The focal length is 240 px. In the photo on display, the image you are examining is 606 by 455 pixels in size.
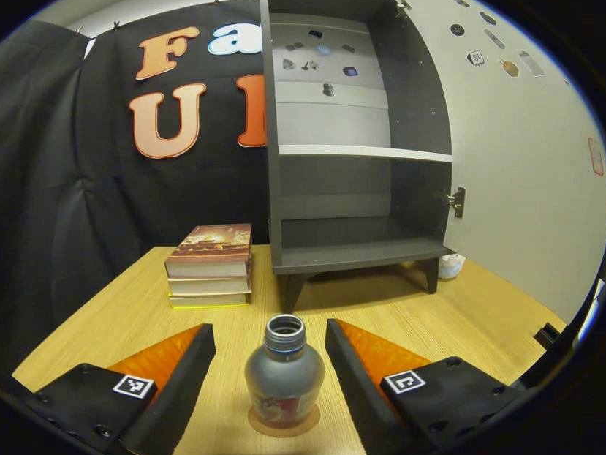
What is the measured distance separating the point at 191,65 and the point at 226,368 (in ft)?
3.431

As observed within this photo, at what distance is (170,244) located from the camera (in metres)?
0.800

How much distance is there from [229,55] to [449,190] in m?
0.879

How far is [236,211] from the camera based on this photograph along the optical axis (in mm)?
786

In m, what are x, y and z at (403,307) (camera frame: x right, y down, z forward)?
(0.216, 0.187, 0.433)

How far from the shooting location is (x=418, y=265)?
0.611 metres

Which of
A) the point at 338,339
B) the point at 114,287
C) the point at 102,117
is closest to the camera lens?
the point at 338,339

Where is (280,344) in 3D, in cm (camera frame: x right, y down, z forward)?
(-1.2, 8.6, 13.3)

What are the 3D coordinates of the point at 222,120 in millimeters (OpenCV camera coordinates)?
(-261, -418, 686)

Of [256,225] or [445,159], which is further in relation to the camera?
[256,225]

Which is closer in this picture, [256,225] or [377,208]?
[377,208]

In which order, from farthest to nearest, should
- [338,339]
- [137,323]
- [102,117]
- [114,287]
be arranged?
1. [102,117]
2. [114,287]
3. [137,323]
4. [338,339]

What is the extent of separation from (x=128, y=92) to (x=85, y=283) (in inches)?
35.47

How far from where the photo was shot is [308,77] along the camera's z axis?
543mm

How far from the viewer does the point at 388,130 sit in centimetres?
61.6

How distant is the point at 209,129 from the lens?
68.9 centimetres

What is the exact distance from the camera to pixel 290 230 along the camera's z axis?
0.542 meters

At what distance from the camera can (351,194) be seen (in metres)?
0.633

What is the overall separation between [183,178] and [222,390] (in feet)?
2.446

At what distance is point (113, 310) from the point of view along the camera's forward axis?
14.11 inches

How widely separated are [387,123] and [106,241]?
1145 millimetres

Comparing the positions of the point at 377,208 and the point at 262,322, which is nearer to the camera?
the point at 262,322

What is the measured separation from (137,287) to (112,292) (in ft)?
0.238
